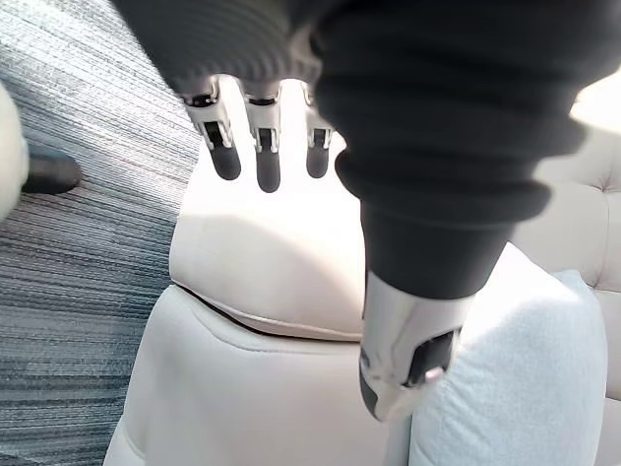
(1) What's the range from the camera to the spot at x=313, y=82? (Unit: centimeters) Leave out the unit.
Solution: 6.9
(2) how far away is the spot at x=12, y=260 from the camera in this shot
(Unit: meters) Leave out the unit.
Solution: 0.418
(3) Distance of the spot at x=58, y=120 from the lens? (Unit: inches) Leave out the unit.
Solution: 17.4
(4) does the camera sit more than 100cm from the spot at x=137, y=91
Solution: no
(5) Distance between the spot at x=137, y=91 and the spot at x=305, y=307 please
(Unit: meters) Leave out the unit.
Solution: 0.465
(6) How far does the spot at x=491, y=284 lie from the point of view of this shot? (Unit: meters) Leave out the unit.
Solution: 0.327
